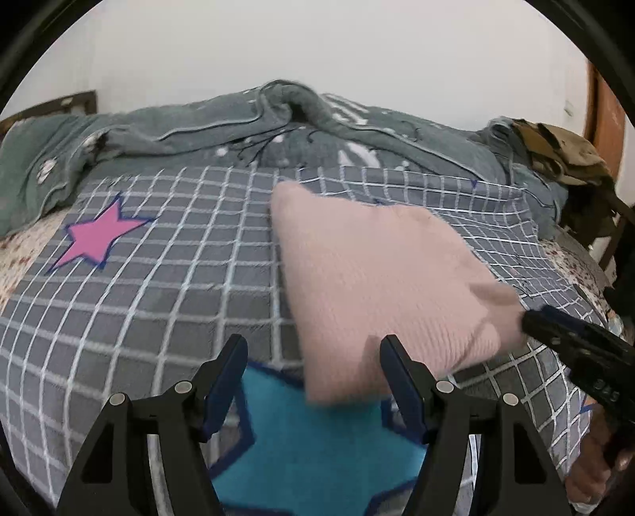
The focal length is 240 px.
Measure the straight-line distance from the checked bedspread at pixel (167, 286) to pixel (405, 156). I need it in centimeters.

Roughly 48.9cm in a straight line.

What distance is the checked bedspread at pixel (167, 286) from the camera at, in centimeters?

Roughly 19.7cm from the viewpoint.

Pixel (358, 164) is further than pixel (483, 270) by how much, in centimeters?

25.4cm behind.

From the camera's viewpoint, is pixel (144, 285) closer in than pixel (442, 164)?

yes

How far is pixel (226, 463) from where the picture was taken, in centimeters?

10.2cm from the camera.

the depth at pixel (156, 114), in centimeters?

Maybe 38.1cm.

